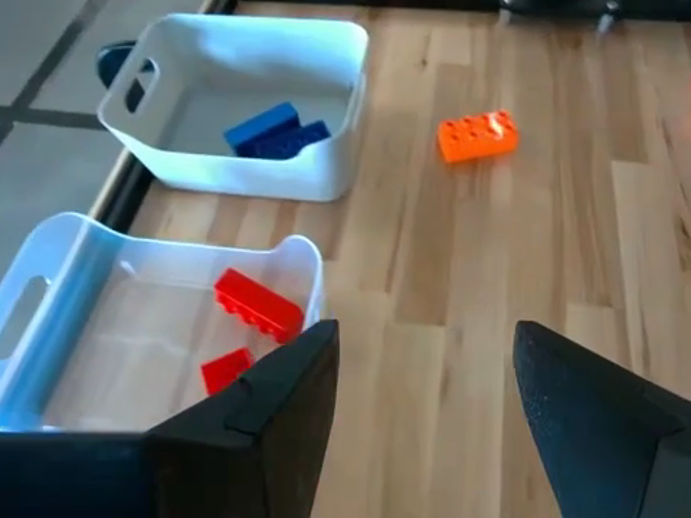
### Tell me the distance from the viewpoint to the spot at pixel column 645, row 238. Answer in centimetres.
34.4

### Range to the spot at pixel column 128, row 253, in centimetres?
36.2

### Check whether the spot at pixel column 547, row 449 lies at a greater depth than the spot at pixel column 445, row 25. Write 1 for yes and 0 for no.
0

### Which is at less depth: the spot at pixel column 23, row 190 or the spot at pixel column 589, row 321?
spot at pixel column 589, row 321

